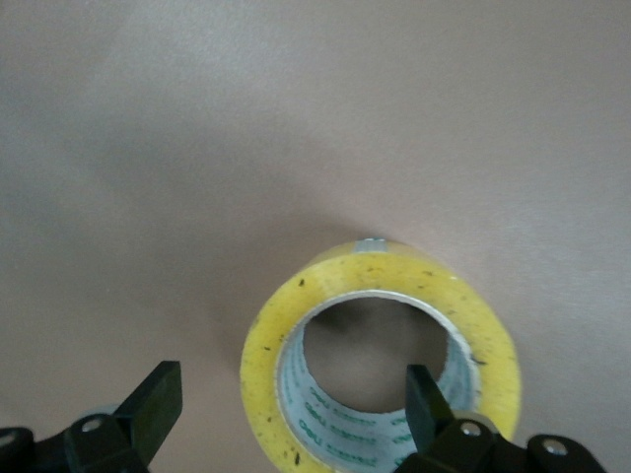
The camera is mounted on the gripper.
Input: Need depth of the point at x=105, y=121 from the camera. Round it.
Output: 20 centimeters
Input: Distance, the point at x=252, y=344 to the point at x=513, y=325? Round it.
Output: 13 centimeters
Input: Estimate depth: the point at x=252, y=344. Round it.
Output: 15 centimeters
